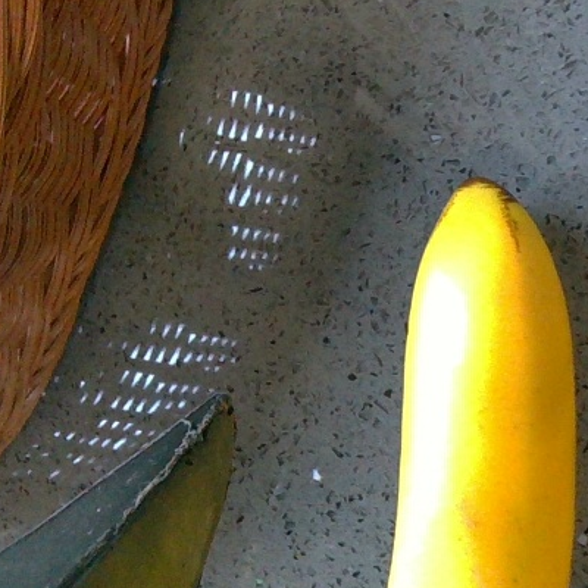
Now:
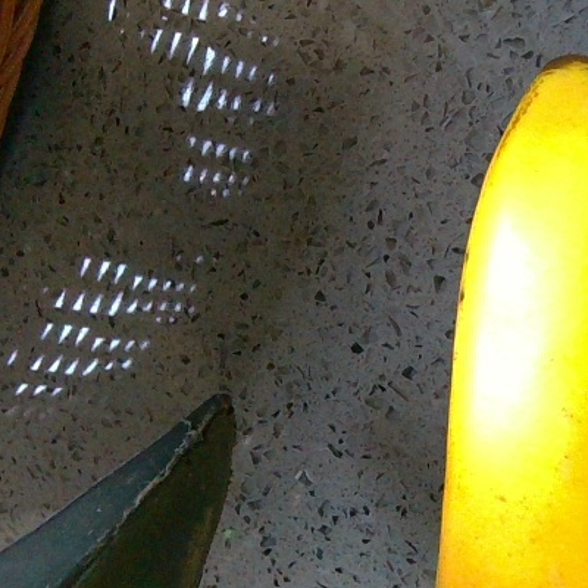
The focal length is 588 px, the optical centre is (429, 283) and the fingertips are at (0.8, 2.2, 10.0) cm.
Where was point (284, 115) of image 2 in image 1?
[301, 214]
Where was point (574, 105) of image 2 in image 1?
[473, 210]
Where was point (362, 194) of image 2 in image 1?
[354, 267]
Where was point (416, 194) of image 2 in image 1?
[391, 266]
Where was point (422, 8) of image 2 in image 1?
[392, 140]
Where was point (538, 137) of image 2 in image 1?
[451, 230]
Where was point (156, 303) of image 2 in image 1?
[206, 354]
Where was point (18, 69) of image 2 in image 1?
[120, 187]
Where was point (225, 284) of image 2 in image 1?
[260, 333]
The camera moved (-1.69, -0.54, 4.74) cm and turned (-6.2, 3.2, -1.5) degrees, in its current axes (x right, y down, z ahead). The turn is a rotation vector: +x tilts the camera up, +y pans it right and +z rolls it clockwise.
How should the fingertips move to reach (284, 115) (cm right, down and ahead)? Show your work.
Match in image 1: (301, 214)
Lens distortion: small
With the camera's turn undone = (301, 214) rotated by (6.2, -3.2, 1.5) degrees = (266, 143)
Shift in y = 143 − 115 = 28 px
Pixels from centre = 143 − 283 = -140 px
Depth = (focal length × move down − pixels from centre × move ahead) ÷ shift = (588 × (-0.54) − (-140) × 4.74) ÷ 28 = (-317.52 − (-663.6)) ÷ 28 = 346.08 ÷ 28 = 12.4 cm
Right of the camera = (x − centre x) × depth ÷ focal length = (284 − 429) × 12.4 ÷ 588 = -3.1 cm
Down from the camera = (y − centre y) × depth ÷ focal length = (115 − 283) × 12.4 ÷ 588 = -3.5 cm
Offset = (right, down, depth) − fingertips = (-3.1, -3.5, 12.4) − (0.8, 2.2, 10.0) = (-3.9, -5.7, 2.4) cm
Would the fingertips close on that exact spot? no
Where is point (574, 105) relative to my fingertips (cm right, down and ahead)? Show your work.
Match in image 1: (473, 210)
Lens distortion: small
With the camera's turn undone = (473, 210) rotated by (6.2, -3.2, 1.5) degrees = (443, 145)
Shift in x = 443 − 574 = -131 px
Pixels from centre = 443 − 429 = 14 px
Depth = (focal length × move right − pixels from centre × move ahead) ÷ shift = (588 × (-1.69) − 14 × 4.74) ÷ (-131) = (-993.72 − 66.36) ÷ (-131) = -1060.08 ÷ (-131) = 8.1 cm
Right of the camera = (x − centre x) × depth ÷ focal length = (574 − 429) × 8.1 ÷ 588 = 2.0 cm
Down from the camera = (y − centre y) × depth ÷ focal length = (105 − 283) × 8.1 ÷ 588 = -2.5 cm
Offset = (right, down, depth) − fingertips = (2.0, -2.5, 8.1) − (0.8, 2.2, 10.0) = (1.2, -4.7, -1.9) cm
Would the fingertips close on that exact spot? no
